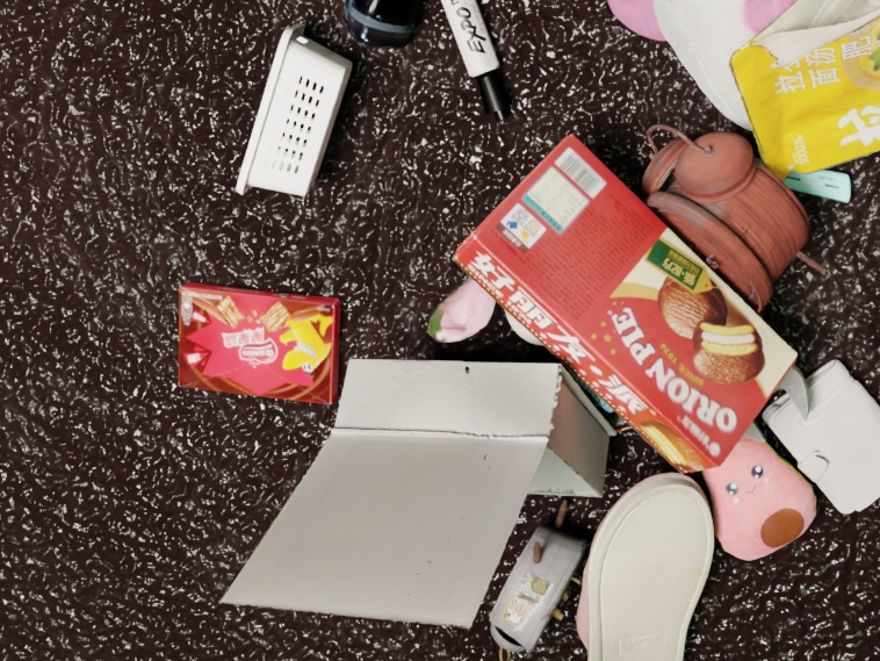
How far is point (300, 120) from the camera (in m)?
0.792
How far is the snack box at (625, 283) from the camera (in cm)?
76.4
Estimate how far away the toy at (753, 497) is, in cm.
88.0
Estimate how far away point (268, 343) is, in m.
0.886
